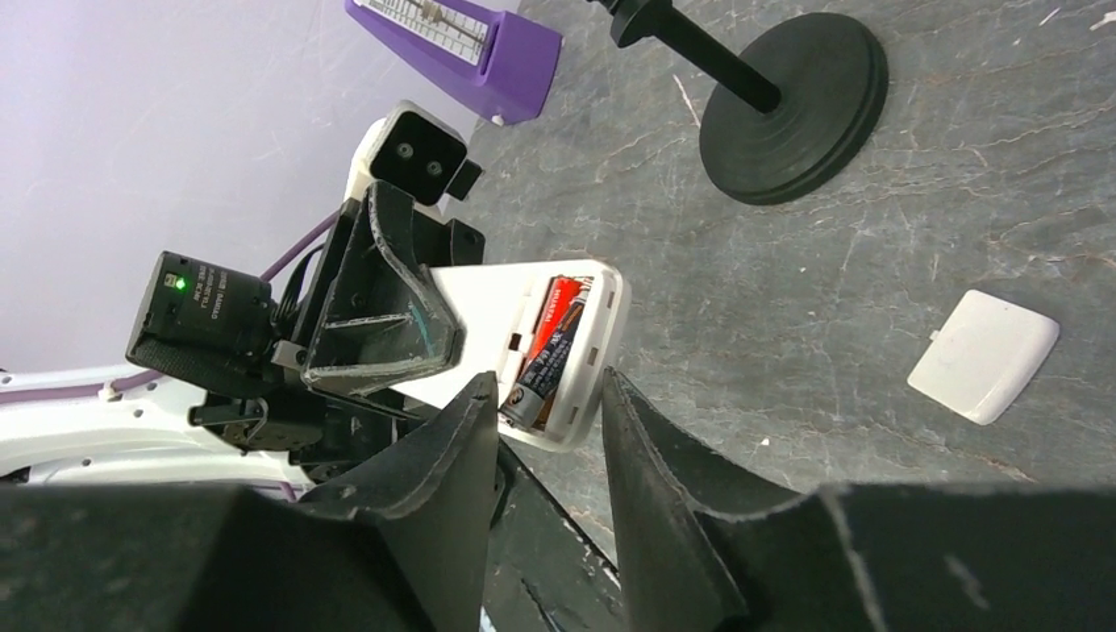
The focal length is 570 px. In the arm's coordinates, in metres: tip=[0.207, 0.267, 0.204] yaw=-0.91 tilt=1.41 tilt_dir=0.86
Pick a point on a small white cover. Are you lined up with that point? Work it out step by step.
Small white cover: at (982, 357)
Going straight down, the gripper lands at: (561, 385)
Error right in the image ≈ 0.053 m
Error up in the image ≈ 0.034 m
Image right, in the arm's axes = (cos(yaw), sin(yaw)) = (cos(-0.91), sin(-0.91)) = (0.614, -0.790)
Image up, in the arm's axes = (-sin(yaw), cos(yaw)) = (0.790, 0.614)
Move = error right * image right + error up * image up = 0.053 * (0.614, -0.790) + 0.034 * (0.790, 0.614) = (0.059, -0.021) m
Target = tip + move = (0.207, 0.267) + (0.059, -0.021) = (0.266, 0.246) m
Length of the move = sqrt(0.059^2 + (-0.021)^2) = 0.063 m
Lined up (within 0.02 m)? 0.063 >= 0.02, so no
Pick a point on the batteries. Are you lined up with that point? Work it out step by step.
Batteries: at (549, 348)
Going straight down, the gripper lands at: (561, 385)
Error right in the image ≈ -0.003 m
Error up in the image ≈ 0.011 m
Image right, in the arm's axes = (cos(yaw), sin(yaw)) = (cos(-0.91), sin(-0.91)) = (0.614, -0.790)
Image up, in the arm's axes = (-sin(yaw), cos(yaw)) = (0.790, 0.614)
Move = error right * image right + error up * image up = -0.003 * (0.614, -0.790) + 0.011 * (0.790, 0.614) = (0.007, 0.009) m
Target = tip + move = (0.207, 0.267) + (0.007, 0.009) = (0.214, 0.276) m
Length of the move = sqrt(0.007^2 + 0.009^2) = 0.011 m
Lined up (within 0.02 m)? 0.011 < 0.02, so yes
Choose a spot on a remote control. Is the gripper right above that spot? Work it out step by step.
Remote control: at (507, 310)
Going straight down, the gripper lands at: (561, 385)
Error right in the image ≈ -0.024 m
Error up in the image ≈ 0.031 m
Image right, in the arm's axes = (cos(yaw), sin(yaw)) = (cos(-0.91), sin(-0.91)) = (0.614, -0.790)
Image up, in the arm's axes = (-sin(yaw), cos(yaw)) = (0.790, 0.614)
Move = error right * image right + error up * image up = -0.024 * (0.614, -0.790) + 0.031 * (0.790, 0.614) = (0.010, 0.038) m
Target = tip + move = (0.207, 0.267) + (0.010, 0.038) = (0.217, 0.305) m
Length of the move = sqrt(0.010^2 + 0.038^2) = 0.039 m
Lined up (within 0.02 m)? 0.039 >= 0.02, so no
